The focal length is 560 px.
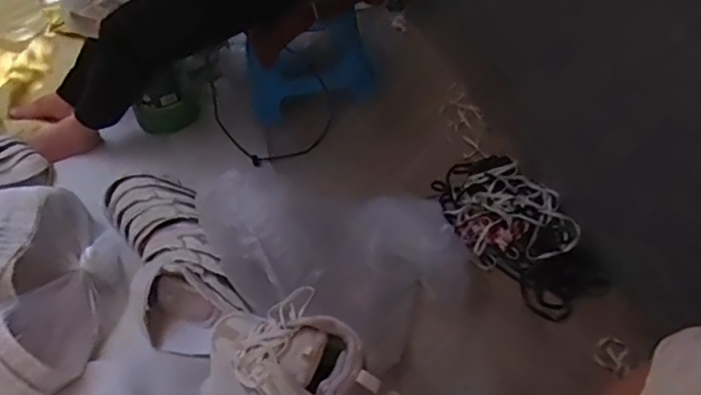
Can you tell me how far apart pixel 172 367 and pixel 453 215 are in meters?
0.638

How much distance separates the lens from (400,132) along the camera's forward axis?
1466mm

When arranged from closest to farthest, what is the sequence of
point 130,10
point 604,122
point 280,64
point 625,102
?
point 625,102, point 604,122, point 130,10, point 280,64

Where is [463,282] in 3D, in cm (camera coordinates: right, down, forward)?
(20.6, 15.5, 102.3)

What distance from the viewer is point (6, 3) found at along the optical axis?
6.600 feet

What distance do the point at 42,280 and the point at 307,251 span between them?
1.482ft

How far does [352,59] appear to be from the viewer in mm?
1402

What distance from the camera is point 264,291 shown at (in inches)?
35.43

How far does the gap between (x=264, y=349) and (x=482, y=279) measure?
524 mm

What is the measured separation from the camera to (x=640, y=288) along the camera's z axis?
1.036 meters

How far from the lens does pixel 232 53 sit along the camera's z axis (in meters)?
1.593

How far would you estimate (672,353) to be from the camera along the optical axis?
12.66 inches

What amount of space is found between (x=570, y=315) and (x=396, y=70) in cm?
70.0

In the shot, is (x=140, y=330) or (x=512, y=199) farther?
(x=512, y=199)

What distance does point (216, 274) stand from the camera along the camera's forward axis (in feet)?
3.278

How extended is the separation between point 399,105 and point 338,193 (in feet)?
1.177

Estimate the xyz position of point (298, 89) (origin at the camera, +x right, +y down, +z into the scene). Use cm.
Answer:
(-13.9, -28.9, 150.1)

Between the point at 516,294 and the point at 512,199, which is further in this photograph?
the point at 512,199

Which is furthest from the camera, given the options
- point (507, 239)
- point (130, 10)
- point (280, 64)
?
point (280, 64)

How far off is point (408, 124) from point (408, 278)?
21.41 inches

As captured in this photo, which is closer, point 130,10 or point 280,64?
point 130,10

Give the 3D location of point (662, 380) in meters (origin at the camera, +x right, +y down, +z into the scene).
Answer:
(0.170, 0.100, 0.305)

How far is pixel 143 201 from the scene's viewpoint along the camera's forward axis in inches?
42.62
